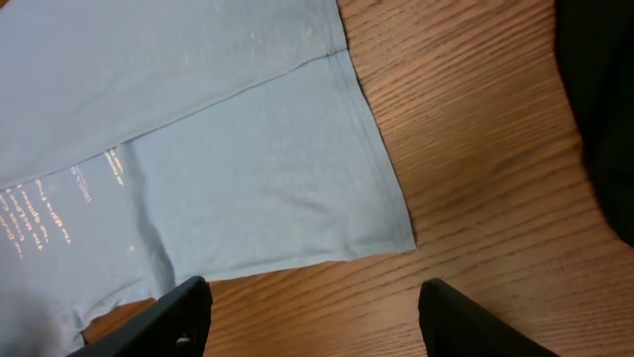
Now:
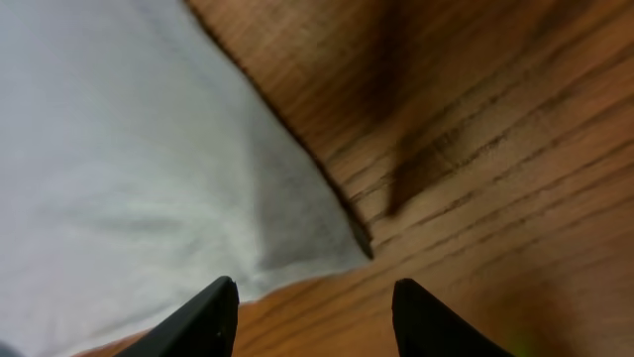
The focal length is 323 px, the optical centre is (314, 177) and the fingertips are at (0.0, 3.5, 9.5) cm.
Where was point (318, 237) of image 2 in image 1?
[395, 230]
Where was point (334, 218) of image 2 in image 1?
[404, 224]
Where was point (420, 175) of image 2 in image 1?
[445, 214]
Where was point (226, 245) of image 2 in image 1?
[345, 226]
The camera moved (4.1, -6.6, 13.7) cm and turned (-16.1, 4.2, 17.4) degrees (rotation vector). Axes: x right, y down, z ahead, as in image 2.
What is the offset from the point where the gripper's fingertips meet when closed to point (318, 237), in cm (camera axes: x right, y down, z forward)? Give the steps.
In image 1: (395, 230)
Lens distortion: small
Without the rotation = (395, 230) rotated by (16.1, -4.2, -17.4) degrees = (369, 117)
Shift in y = 117 − 237 = -120 px
Pixels from centre = 117 − 177 = -60 px
Depth = (focal length × move down − pixels from centre × move ahead) ÷ shift = (323 × (-6.6) − (-60) × 13.7) ÷ (-120) = (-2131.8 − (-822)) ÷ (-120) = -1309.8 ÷ (-120) = 10.9 cm
Right of the camera = (x − centre x) × depth ÷ focal length = (318 − 314) × 10.9 ÷ 323 = 0.1 cm
Down from the camera = (y − centre y) × depth ÷ focal length = (237 − 177) × 10.9 ÷ 323 = 2.0 cm
From the fingertips = (right, down, depth) − fingertips = (0.1, 2.0, 10.9) − (0.0, 3.5, 9.5) = (0.1, -1.5, 1.4) cm
Between the fingers? no
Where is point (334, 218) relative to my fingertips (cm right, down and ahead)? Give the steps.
In image 1: (404, 224)
Lens distortion: small
Without the rotation = (404, 224) rotated by (16.1, -4.2, -17.4) degrees = (376, 109)
Shift in y = 109 − 218 = -109 px
Pixels from centre = 109 − 177 = -68 px
Depth = (focal length × move down − pixels from centre × move ahead) ÷ shift = (323 × (-6.6) − (-68) × 13.7) ÷ (-109) = (-2131.8 − (-931.6)) ÷ (-109) = -1200.2 ÷ (-109) = 11.0 cm
Right of the camera = (x − centre x) × depth ÷ focal length = (334 − 314) × 11.0 ÷ 323 = 0.7 cm
Down from the camera = (y − centre y) × depth ÷ focal length = (218 − 177) × 11.0 ÷ 323 = 1.4 cm
From the fingertips = (right, down, depth) − fingertips = (0.7, 1.4, 11.0) − (0.0, 3.5, 9.5) = (0.7, -2.1, 1.5) cm
Between the fingers? no
